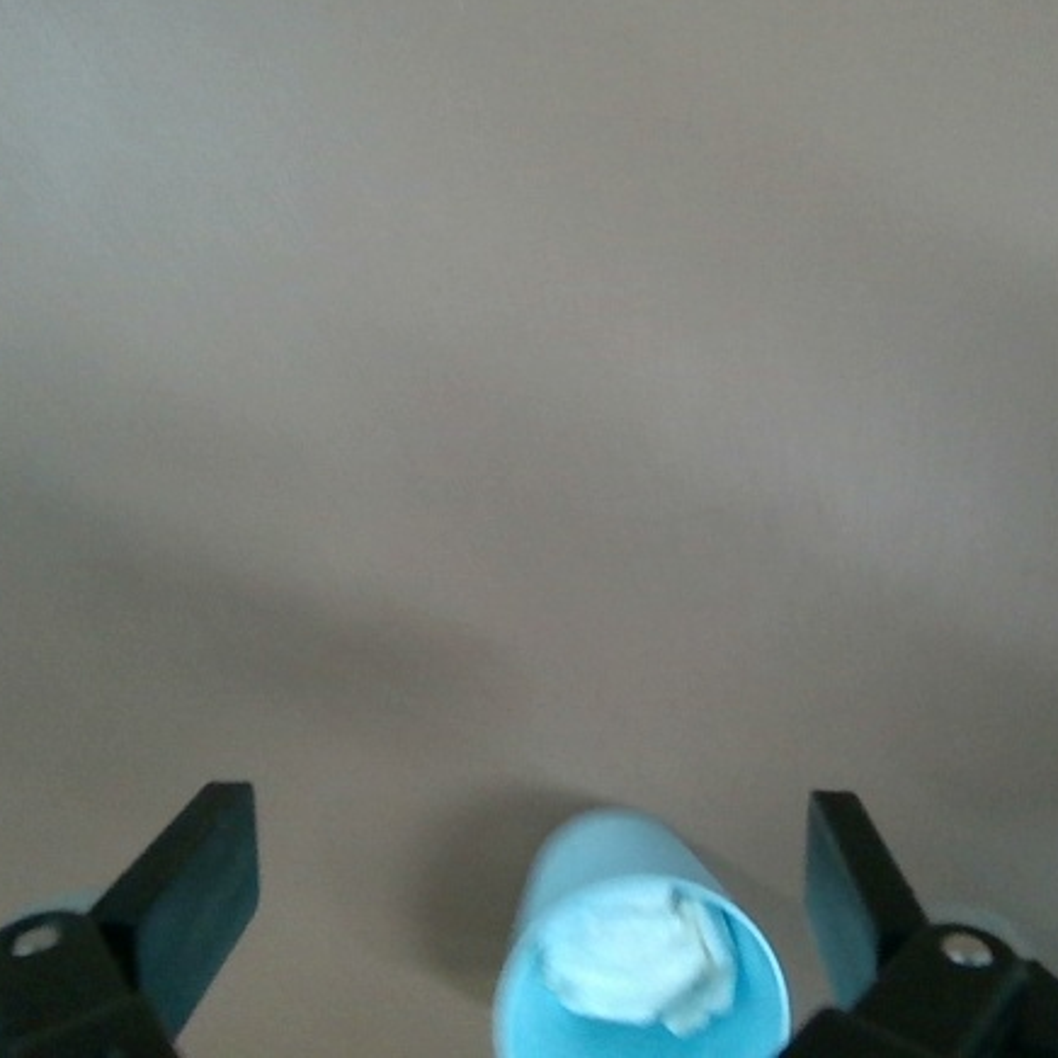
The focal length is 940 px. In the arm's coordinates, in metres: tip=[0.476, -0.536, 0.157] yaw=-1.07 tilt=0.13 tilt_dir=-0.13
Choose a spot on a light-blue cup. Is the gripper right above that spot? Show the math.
Light-blue cup: pixel (610, 850)
Going straight down, the gripper lands at: (527, 678)
Error right in the picture ≈ 0.025 m
Error up in the picture ≈ -0.052 m
Picture right, in the arm's axes = (cos(yaw), sin(yaw)) = (cos(-1.07), sin(-1.07)) = (0.480, -0.877)
Picture up, in the arm's axes = (-sin(yaw), cos(yaw)) = (0.877, 0.480)
Move = error right × picture right + error up × picture up = 0.025 × (0.480, -0.877) + (-0.052) × (0.877, 0.480) = (-0.034, -0.047) m
Goal = tip + move = (0.476, -0.536) + (-0.034, -0.047) = (0.442, -0.583) m
Length of the move = √((-0.034)² + (-0.047)²) = 0.058 m
Lined up (within 0.02 m)? 0.058 ≥ 0.02, so no
